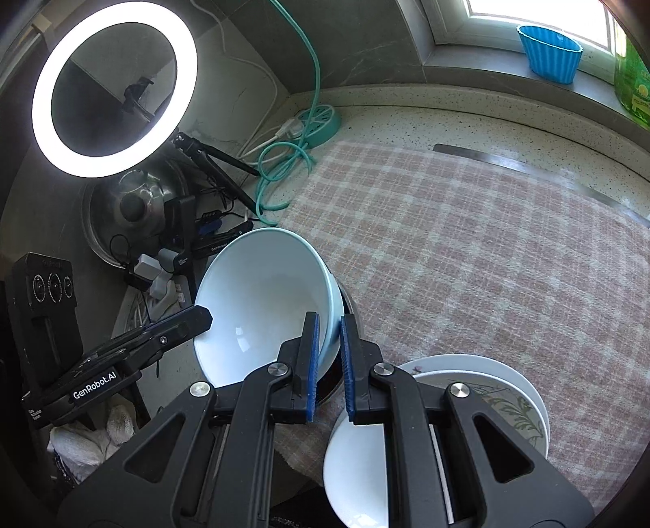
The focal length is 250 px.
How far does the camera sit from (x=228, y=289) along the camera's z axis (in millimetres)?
170

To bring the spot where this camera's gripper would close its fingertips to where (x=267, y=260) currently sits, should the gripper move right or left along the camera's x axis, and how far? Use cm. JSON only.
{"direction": "left", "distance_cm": 4.1}

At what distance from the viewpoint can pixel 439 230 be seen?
0.819ft

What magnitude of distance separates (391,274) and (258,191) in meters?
0.332

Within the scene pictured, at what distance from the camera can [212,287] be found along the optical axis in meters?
0.167

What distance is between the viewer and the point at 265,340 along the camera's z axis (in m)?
0.166

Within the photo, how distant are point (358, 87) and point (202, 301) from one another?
0.476m

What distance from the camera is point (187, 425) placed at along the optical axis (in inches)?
1.91

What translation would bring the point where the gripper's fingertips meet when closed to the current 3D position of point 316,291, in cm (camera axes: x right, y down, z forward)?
(-0.7, -1.7, 1.8)

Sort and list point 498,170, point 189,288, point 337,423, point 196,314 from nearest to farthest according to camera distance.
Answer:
point 196,314 < point 337,423 < point 498,170 < point 189,288

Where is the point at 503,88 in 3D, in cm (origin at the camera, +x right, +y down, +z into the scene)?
(27.5, -26.2, 24.6)

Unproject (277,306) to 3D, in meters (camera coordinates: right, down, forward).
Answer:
(-0.034, 0.033, 0.168)

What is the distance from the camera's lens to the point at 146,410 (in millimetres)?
398

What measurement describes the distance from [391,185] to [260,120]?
0.395 m

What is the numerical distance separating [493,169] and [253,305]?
1.000 ft

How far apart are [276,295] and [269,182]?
1.085ft

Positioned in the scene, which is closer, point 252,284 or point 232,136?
point 252,284

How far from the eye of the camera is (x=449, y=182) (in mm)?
265

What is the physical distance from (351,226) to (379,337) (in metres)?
0.139

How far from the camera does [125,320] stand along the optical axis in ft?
1.826

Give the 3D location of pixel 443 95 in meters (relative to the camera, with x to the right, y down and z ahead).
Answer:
(0.199, -0.276, 0.326)

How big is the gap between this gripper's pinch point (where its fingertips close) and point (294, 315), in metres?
0.038

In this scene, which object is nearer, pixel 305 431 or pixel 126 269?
pixel 305 431

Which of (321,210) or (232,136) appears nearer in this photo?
(321,210)

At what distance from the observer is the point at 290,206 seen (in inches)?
14.02

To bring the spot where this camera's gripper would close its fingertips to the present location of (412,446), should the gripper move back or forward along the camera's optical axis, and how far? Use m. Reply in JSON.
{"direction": "back", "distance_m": 0.083}

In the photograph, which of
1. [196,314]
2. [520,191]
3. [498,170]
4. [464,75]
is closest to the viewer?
[196,314]
